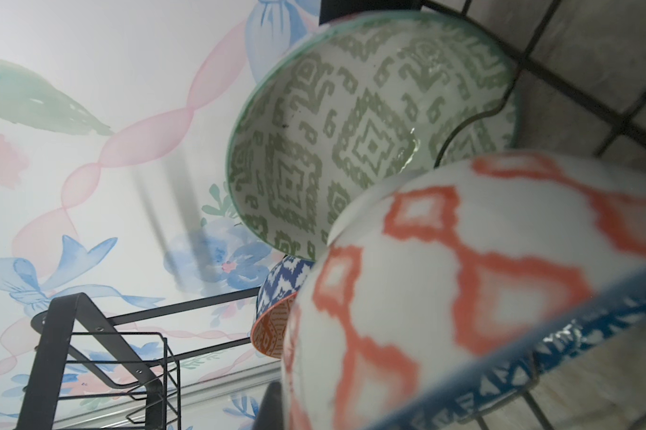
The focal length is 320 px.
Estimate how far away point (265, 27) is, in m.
0.23
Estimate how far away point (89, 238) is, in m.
0.34
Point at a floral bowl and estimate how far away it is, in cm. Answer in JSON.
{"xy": [354, 112], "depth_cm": 16.8}
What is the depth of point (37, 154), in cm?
25.8
